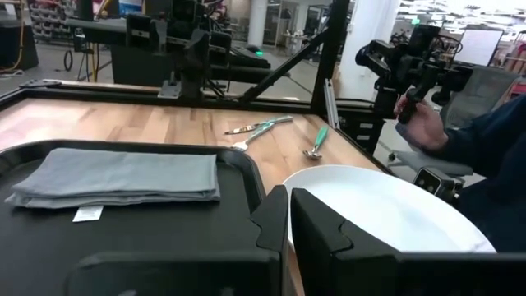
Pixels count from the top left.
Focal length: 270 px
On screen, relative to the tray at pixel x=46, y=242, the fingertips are higher.
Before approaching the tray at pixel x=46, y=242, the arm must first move 0.216 metres left and 0.111 metres down.
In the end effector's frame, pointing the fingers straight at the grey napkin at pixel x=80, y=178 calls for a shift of 0.241 metres left and 0.090 metres down.
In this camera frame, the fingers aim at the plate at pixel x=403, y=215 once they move down.
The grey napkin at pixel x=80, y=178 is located 0.326 metres from the end effector's fingertips.
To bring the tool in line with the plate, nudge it right.
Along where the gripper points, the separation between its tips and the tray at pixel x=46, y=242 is 0.105 metres.
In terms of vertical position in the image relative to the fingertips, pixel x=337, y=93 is further up.
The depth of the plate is 0.358 metres.
